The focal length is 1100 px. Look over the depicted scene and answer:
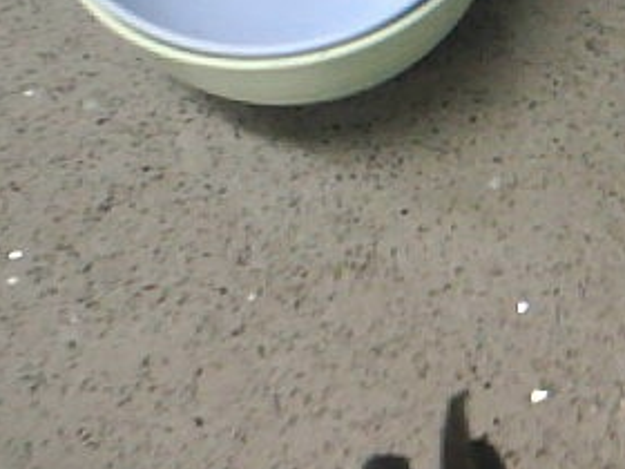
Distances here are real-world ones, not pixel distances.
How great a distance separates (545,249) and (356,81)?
0.237 ft

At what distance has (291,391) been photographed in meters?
0.306

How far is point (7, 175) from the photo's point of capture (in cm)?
35.3

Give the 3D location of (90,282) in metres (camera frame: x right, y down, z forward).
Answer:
(-0.065, 0.014, 0.332)

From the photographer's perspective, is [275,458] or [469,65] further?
[469,65]

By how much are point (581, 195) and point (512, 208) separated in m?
0.021

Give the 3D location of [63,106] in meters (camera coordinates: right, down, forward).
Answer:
(-0.079, -0.041, 0.361)

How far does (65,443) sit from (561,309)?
0.142m

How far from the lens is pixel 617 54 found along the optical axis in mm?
335

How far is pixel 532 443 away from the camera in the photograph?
28.8 centimetres

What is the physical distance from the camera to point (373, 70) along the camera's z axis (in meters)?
0.302

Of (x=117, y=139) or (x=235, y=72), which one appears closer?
(x=235, y=72)

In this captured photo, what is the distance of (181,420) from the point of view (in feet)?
1.012

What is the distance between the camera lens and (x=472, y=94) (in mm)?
338

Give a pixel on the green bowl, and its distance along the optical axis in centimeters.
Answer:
(324,65), 28.8 centimeters

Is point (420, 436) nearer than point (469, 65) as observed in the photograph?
Yes

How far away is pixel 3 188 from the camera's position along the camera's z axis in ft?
1.153

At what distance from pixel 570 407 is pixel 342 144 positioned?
0.107 metres
